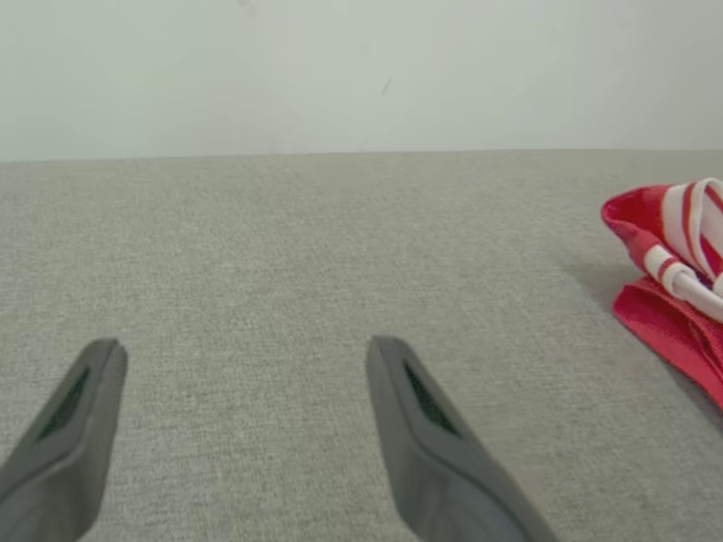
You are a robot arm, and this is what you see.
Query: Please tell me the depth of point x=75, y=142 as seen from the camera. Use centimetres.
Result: 59.0 centimetres.
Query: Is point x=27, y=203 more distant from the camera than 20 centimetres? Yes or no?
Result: Yes.
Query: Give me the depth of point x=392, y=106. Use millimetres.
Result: 695 millimetres.
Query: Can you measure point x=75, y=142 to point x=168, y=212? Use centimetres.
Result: 33.3 centimetres.
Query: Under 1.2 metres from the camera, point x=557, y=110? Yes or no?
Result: Yes.
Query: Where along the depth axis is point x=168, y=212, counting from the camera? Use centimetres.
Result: 33.4 centimetres.
